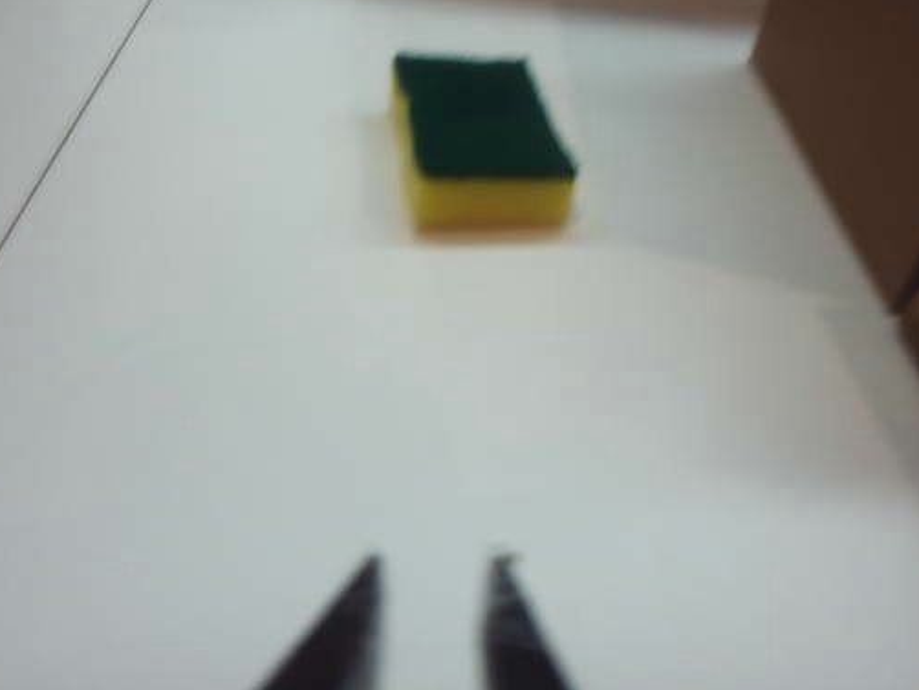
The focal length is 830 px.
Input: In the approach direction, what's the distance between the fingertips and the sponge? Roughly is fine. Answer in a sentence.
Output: It's 26 centimeters.
